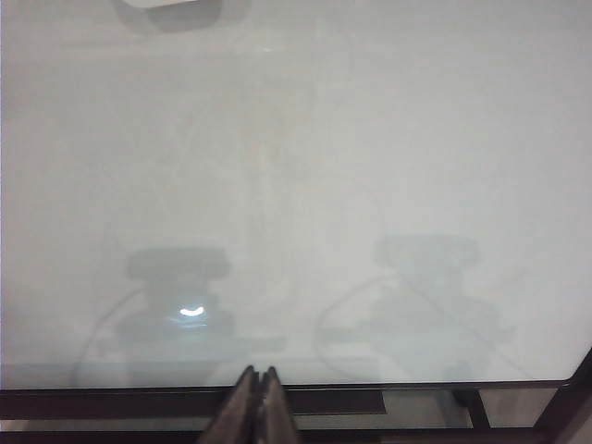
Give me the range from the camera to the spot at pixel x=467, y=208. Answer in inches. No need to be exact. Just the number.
14

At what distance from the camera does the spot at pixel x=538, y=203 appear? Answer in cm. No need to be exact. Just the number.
34

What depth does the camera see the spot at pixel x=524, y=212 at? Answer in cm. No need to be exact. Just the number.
35

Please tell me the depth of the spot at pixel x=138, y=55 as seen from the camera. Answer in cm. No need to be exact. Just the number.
26

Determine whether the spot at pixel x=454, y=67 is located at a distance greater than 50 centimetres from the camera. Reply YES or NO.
NO.

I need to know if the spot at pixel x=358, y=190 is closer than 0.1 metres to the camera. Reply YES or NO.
NO.

